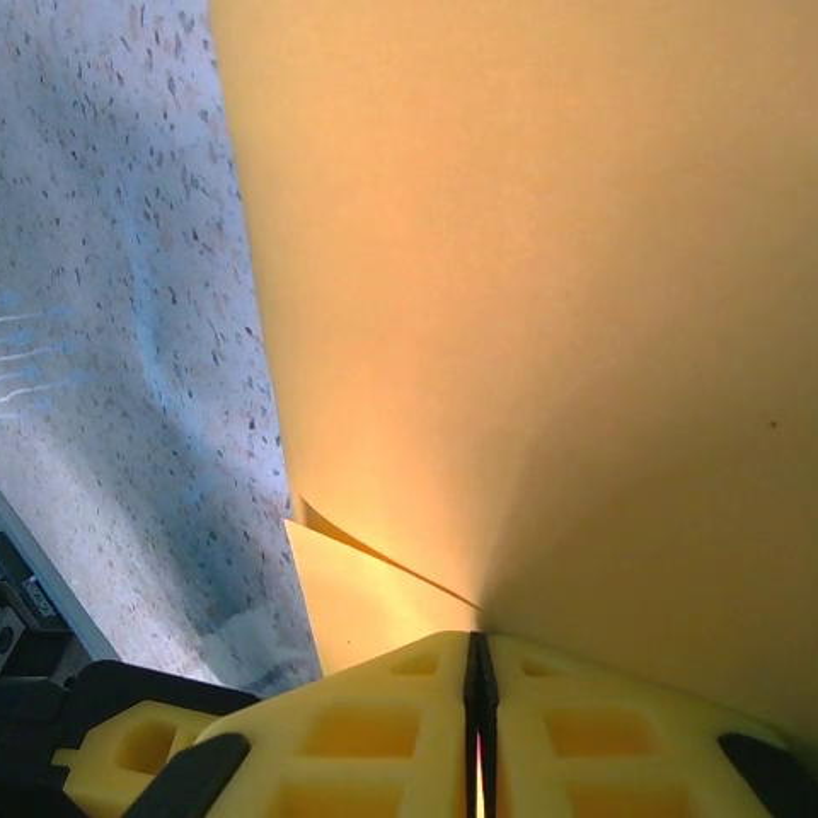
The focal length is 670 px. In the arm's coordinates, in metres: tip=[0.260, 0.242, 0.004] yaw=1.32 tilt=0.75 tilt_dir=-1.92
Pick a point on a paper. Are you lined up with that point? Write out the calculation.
Paper: pixel (638, 285)
Going straight down, the gripper lands at: (490, 657)
Offset right in the image ~ 0.019 m
Offset up in the image ~ 0.055 m
Image right, in the arm's axes = (cos(yaw), sin(yaw)) = (cos(1.32), sin(1.32)) = (0.248, 0.969)
Image up, in the arm's axes = (-sin(yaw), cos(yaw)) = (-0.969, 0.248)
Move = offset right * image right + offset up * image up = 0.019 * (0.248, 0.969) + 0.055 * (-0.969, 0.248) = (-0.049, 0.032) m
Goal = tip + move = (0.260, 0.242) + (-0.049, 0.032) = (0.211, 0.274) m
Distance to move = sqrt((-0.049)**2 + 0.032**2) = 0.059 m
Lined up (within 0.02 m)? 0.059 >= 0.02, so no
